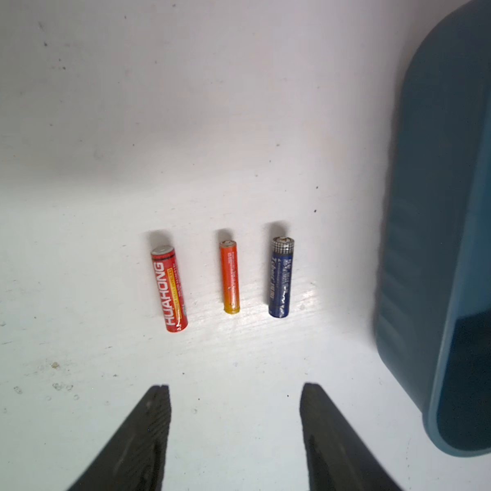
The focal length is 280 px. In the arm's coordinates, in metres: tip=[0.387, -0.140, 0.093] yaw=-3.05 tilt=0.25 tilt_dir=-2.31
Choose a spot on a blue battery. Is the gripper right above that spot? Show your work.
Blue battery: pixel (281, 260)
Going straight down, the gripper lands at: (214, 287)
Gap right in the picture ≈ 0.039 m
Gap up in the picture ≈ 0.020 m
Picture right, in the arm's axes = (cos(yaw), sin(yaw)) = (cos(-3.05), sin(-3.05)) = (-0.996, -0.091)
Picture up, in the arm's axes = (-sin(yaw), cos(yaw)) = (0.091, -0.996)
Move = gap right * picture right + gap up * picture up = 0.039 * (-0.996, -0.091) + 0.020 * (0.091, -0.996) = (-0.037, -0.023) m
Target = tip + move = (0.387, -0.140) + (-0.037, -0.023) = (0.350, -0.163) m
Length of the move = sqrt((-0.037)^2 + (-0.023)^2) = 0.044 m
Lined up (within 0.02 m)? 0.044 >= 0.02, so no
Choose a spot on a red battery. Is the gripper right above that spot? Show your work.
Red battery: pixel (164, 258)
Going straight down, the gripper lands at: (214, 287)
Gap right in the picture ≈ -0.028 m
Gap up in the picture ≈ 0.025 m
Picture right, in the arm's axes = (cos(yaw), sin(yaw)) = (cos(-3.05), sin(-3.05)) = (-0.996, -0.091)
Picture up, in the arm's axes = (-sin(yaw), cos(yaw)) = (0.091, -0.996)
Move = gap right * picture right + gap up * picture up = -0.028 * (-0.996, -0.091) + 0.025 * (0.091, -0.996) = (0.030, -0.022) m
Target = tip + move = (0.387, -0.140) + (0.030, -0.022) = (0.417, -0.162) m
Length of the move = sqrt(0.030^2 + (-0.022)^2) = 0.037 m
Lined up (within 0.02 m)? 0.037 >= 0.02, so no
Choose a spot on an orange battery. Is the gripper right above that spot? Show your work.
Orange battery: pixel (227, 246)
Going straight down, the gripper lands at: (214, 287)
Gap right in the picture ≈ 0.007 m
Gap up in the picture ≈ 0.028 m
Picture right, in the arm's axes = (cos(yaw), sin(yaw)) = (cos(-3.05), sin(-3.05)) = (-0.996, -0.091)
Picture up, in the arm's axes = (-sin(yaw), cos(yaw)) = (0.091, -0.996)
Move = gap right * picture right + gap up * picture up = 0.007 * (-0.996, -0.091) + 0.028 * (0.091, -0.996) = (-0.004, -0.029) m
Target = tip + move = (0.387, -0.140) + (-0.004, -0.029) = (0.383, -0.169) m
Length of the move = sqrt((-0.004)^2 + (-0.029)^2) = 0.029 m
Lined up (within 0.02 m)? 0.029 >= 0.02, so no
